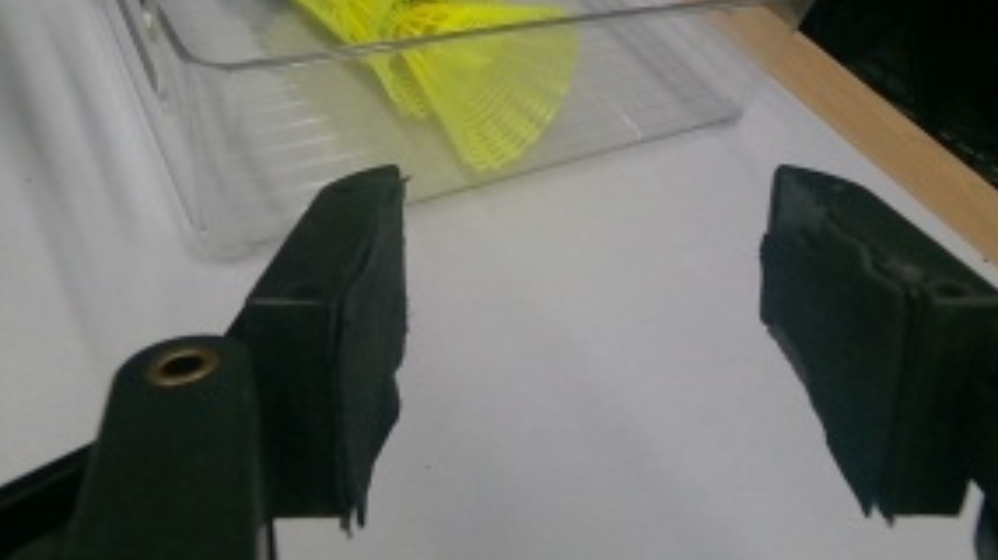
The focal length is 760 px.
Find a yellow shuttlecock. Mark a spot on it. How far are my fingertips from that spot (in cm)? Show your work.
Where the fingertips would meet: pixel (580, 219), depth: about 11.2 cm
Yellow shuttlecock: pixel (491, 78), depth: about 24.5 cm
Forward = object depth - fingertip depth = 24.5 - 11.2 = 13.3 cm
Right of the fingertips: about -1.8 cm
Down from the fingertips: about -3.7 cm
Straight-line distance = sqrt(forward^2 + right^2 + down^2) = sqrt(13.3^2 + (-1.8)^2 + (-3.7)^2) = 13.9 cm
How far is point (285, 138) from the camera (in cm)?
21.6
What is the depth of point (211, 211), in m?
0.225
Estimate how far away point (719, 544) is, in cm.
21.6
